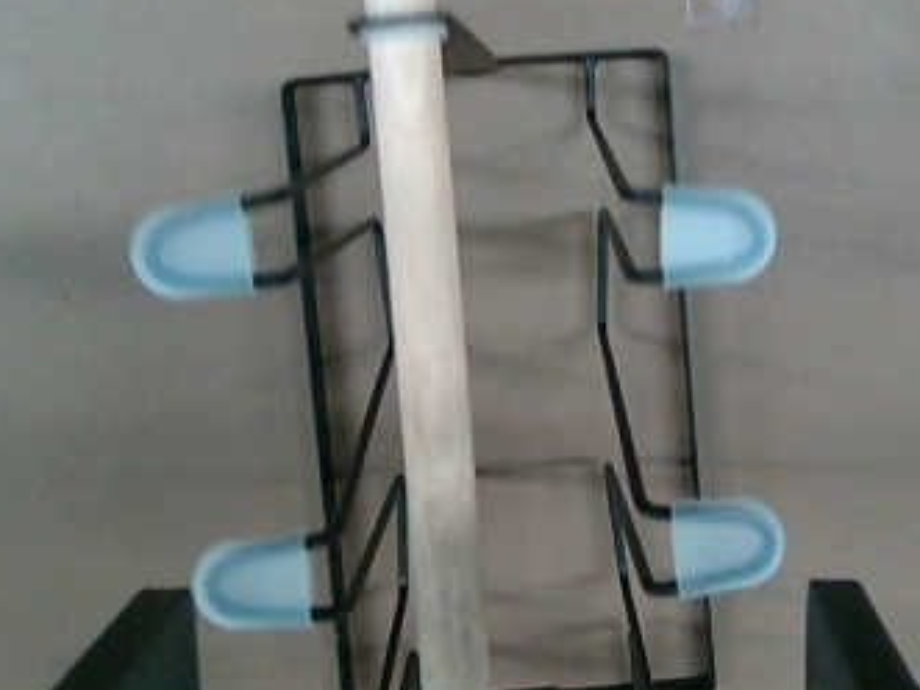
To grasp the pale blue-grey capped pegs, the gripper must open about 25 millimeters.
The z-distance from the camera to the pale blue-grey capped pegs is 228 millimeters.
